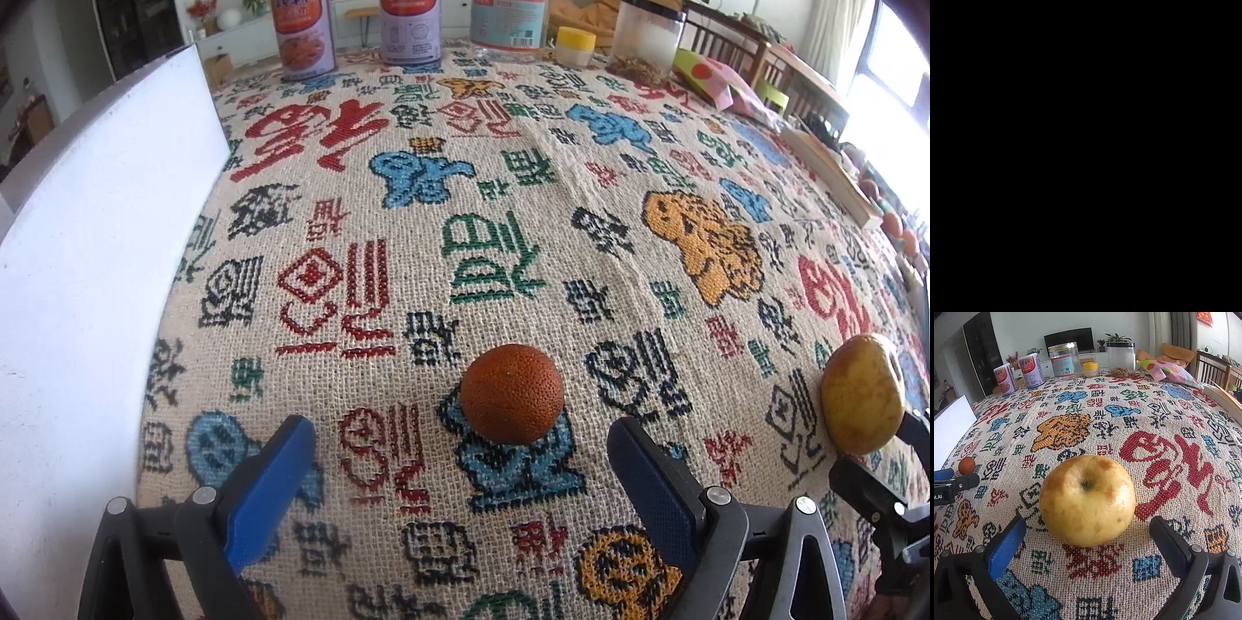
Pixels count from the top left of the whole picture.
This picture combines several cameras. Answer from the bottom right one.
teleop here, will the yellow apple seen at (x=1086, y=500) fit between the pads at 140 millimetres open? Reply YES or NO.
=> YES.
